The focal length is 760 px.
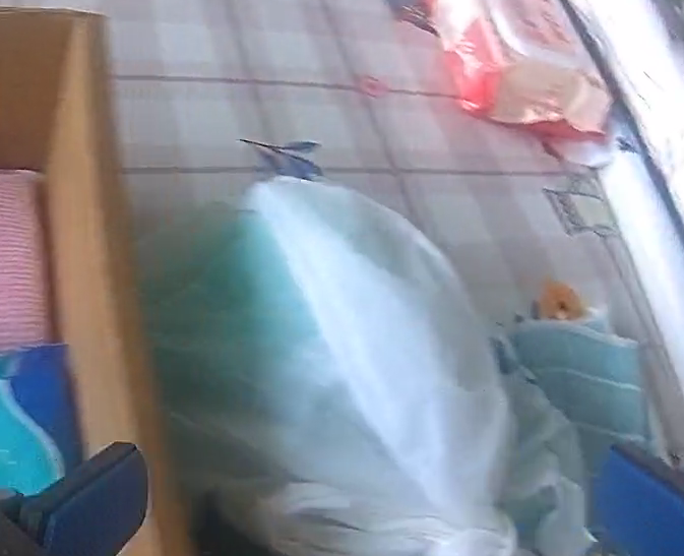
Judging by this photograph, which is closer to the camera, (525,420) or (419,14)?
(525,420)

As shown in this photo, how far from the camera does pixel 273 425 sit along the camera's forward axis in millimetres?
254

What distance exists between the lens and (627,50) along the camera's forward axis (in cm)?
56.2

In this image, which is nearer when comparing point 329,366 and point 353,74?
point 329,366

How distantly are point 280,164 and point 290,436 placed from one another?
235mm

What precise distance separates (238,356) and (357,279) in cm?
5.1

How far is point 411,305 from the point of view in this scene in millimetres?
271

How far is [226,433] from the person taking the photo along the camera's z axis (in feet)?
0.84

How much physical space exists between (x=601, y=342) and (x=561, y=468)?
14.7cm

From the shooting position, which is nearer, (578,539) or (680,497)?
(680,497)

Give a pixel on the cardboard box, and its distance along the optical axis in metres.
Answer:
(90,213), 0.246 metres

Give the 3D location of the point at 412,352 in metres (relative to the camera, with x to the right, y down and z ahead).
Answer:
(0.024, 0.025, 0.260)

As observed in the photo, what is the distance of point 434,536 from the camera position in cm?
25.2

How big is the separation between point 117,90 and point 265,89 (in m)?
0.10

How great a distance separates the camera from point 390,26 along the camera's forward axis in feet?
1.89

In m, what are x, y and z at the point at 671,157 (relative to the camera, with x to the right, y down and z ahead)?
(0.246, -0.091, 0.529)

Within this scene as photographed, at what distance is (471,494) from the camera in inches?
10.01

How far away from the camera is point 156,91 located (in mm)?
447

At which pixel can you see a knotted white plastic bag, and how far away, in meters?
(366, 315), 0.267 meters
